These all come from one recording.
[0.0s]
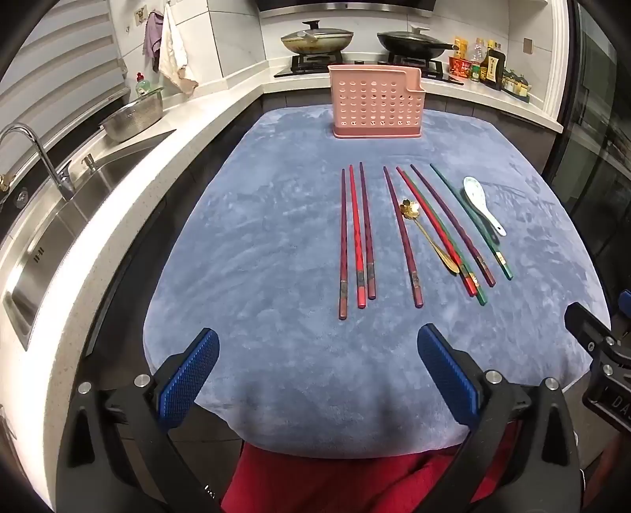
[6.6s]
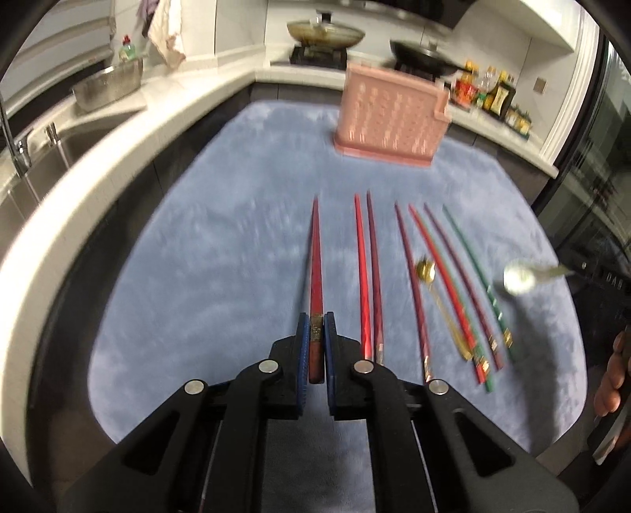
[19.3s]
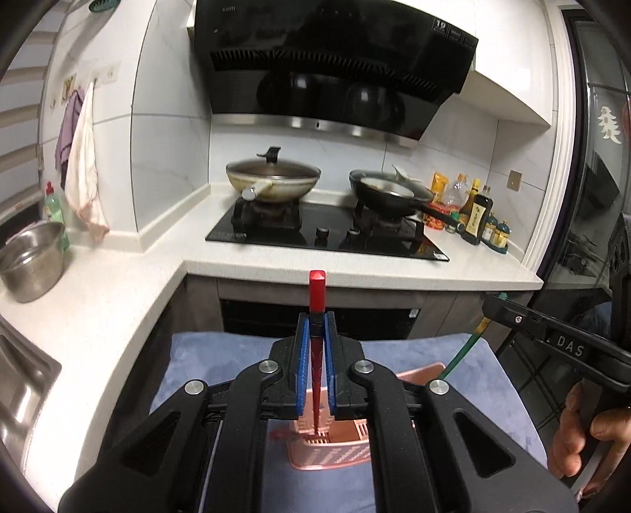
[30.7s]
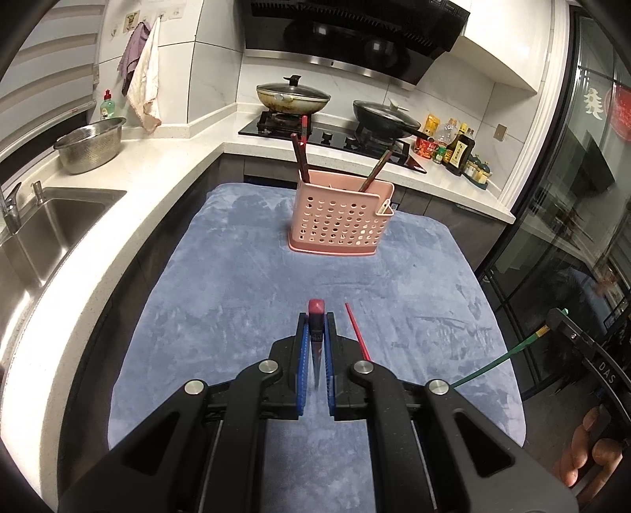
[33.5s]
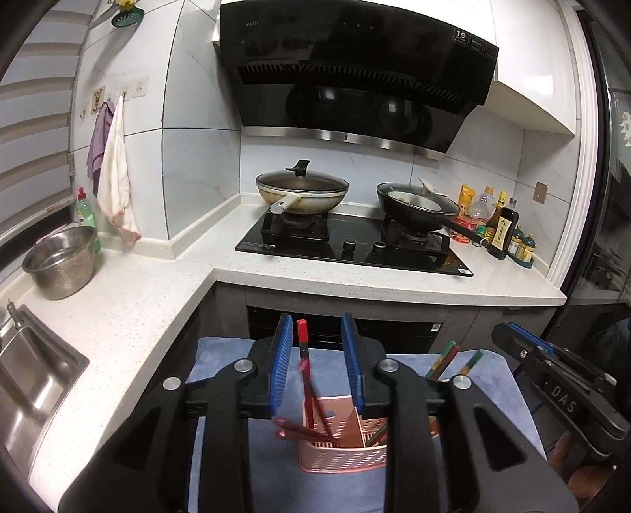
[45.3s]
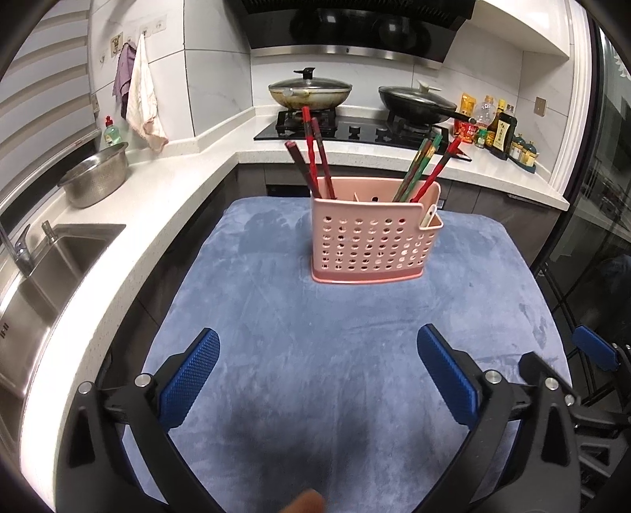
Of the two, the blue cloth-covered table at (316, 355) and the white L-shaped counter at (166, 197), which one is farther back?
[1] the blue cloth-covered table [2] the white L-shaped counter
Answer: [2]
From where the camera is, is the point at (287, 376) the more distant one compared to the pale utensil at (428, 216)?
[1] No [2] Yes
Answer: [1]
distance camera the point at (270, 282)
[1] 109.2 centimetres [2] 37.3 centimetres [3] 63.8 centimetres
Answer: [2]
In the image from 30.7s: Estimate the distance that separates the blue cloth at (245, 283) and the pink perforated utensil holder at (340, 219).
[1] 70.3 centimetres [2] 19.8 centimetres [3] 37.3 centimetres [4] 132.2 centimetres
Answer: [2]
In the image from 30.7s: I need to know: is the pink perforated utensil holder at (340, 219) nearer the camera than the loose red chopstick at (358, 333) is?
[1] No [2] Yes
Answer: [1]
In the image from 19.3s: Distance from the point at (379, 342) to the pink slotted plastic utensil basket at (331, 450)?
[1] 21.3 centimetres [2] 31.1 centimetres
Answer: [2]
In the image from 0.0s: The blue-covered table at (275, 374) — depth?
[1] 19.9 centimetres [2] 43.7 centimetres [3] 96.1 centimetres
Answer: [1]
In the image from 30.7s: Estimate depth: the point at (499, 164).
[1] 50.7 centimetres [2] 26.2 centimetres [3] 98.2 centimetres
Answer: [3]
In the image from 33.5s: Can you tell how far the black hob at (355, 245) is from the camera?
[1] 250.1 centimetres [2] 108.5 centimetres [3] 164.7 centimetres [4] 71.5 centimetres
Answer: [4]
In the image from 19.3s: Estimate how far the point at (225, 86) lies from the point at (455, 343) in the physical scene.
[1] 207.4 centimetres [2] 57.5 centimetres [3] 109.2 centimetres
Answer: [3]
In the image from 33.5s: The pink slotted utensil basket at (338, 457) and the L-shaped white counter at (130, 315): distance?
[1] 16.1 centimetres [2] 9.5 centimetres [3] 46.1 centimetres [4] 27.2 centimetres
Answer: [3]
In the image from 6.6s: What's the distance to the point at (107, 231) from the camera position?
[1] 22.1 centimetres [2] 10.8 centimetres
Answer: [1]
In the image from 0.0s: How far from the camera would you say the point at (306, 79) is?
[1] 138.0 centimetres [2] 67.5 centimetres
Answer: [2]
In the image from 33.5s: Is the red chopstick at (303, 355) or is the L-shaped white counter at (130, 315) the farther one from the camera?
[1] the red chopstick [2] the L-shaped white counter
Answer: [2]
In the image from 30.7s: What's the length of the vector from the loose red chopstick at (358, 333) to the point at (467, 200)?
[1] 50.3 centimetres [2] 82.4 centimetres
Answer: [2]
